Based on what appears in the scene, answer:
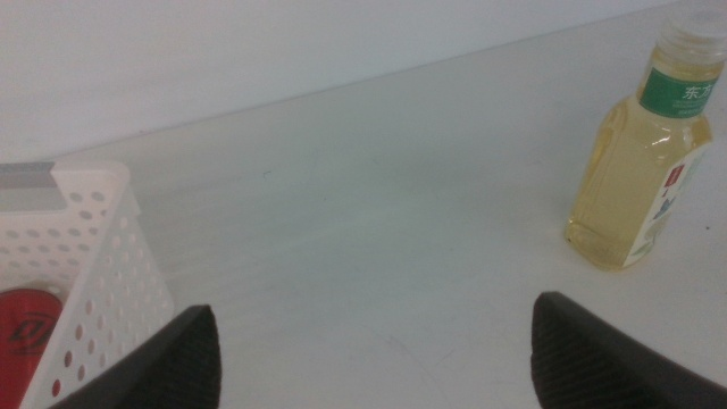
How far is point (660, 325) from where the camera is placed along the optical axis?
37.6 centimetres

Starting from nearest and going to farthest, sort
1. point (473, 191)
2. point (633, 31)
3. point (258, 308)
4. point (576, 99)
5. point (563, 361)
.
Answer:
point (563, 361)
point (258, 308)
point (473, 191)
point (576, 99)
point (633, 31)

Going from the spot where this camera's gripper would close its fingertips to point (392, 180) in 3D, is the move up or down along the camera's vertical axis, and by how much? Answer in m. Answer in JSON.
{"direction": "up", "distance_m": 0.056}

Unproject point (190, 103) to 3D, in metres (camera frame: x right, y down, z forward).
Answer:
(-0.193, -0.113, 0.577)

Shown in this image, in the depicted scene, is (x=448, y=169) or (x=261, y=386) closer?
(x=261, y=386)

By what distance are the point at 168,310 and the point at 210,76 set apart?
0.888ft

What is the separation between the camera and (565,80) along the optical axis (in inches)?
24.46

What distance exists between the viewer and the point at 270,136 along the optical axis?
58.7cm

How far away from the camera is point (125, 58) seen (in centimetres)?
52.1

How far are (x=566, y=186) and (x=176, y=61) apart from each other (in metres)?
0.414

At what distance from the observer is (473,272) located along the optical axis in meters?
0.427

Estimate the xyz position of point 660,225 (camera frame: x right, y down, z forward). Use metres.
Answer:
(0.219, 0.015, 0.382)

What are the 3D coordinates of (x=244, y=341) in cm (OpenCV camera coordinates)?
(-9.1, 10.5, 39.7)

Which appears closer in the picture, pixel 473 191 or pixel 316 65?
pixel 473 191

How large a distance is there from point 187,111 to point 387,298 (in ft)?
1.081

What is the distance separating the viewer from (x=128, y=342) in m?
0.340

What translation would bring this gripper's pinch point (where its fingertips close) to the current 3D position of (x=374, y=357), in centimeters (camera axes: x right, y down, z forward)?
(0.4, 8.1, 25.8)

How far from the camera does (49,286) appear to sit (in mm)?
403

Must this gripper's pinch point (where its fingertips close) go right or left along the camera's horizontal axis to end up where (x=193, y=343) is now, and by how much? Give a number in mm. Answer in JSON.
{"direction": "left", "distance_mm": 37}

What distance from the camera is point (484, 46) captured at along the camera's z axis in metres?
0.661

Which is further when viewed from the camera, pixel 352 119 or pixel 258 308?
pixel 352 119

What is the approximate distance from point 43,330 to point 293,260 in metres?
0.190

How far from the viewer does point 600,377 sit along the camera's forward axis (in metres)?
0.090

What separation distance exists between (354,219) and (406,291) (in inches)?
3.79

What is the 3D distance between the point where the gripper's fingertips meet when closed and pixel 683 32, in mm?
264

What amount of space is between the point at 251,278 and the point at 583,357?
0.372 meters

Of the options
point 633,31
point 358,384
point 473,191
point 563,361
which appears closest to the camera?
point 563,361
